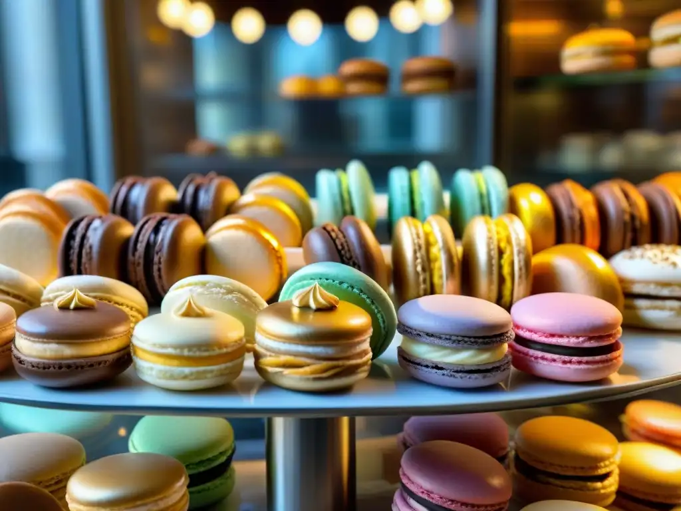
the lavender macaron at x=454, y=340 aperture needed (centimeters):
4.6
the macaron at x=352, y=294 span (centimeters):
4.6
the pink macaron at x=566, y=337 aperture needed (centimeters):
4.4
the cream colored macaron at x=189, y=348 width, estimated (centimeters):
4.4
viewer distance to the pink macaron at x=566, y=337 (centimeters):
40.2
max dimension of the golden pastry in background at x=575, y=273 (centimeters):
4.4
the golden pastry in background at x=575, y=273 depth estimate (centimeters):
46.7
